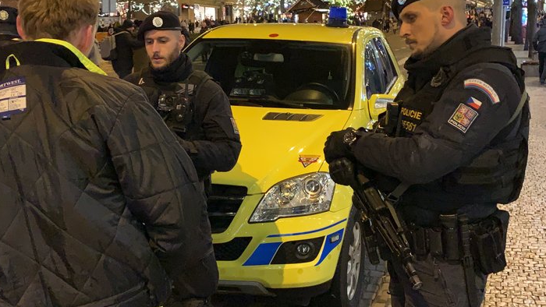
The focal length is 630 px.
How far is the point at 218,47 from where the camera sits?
5.69 metres

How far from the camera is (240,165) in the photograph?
13.2 feet

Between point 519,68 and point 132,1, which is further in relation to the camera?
point 132,1

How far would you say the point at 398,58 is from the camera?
29.0 meters

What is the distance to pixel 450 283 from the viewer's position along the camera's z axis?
8.51ft

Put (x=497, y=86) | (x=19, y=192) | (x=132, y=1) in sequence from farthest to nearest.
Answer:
1. (x=132, y=1)
2. (x=497, y=86)
3. (x=19, y=192)

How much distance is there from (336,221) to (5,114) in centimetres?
244

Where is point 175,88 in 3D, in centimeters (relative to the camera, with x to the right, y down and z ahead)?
(-63, -42, 408)

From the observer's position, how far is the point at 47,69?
1.93m

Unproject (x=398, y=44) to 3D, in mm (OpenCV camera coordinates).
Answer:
(8607, -7479, 42990)

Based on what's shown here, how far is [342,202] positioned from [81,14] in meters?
2.36

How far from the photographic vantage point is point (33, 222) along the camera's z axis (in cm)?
186

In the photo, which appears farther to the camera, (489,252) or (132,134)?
(489,252)

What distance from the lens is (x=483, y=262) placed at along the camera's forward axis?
2.57 m

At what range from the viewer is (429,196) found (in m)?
2.61

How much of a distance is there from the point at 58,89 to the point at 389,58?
5148mm

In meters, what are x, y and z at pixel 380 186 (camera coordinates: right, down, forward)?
(0.46, 0.14, 2.69)

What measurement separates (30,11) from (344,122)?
2.85 m

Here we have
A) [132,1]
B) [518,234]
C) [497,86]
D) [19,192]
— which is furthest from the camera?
[132,1]

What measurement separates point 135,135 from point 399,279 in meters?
1.44

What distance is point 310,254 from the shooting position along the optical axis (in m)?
3.84

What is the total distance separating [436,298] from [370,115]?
253 centimetres

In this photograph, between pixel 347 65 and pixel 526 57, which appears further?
pixel 526 57
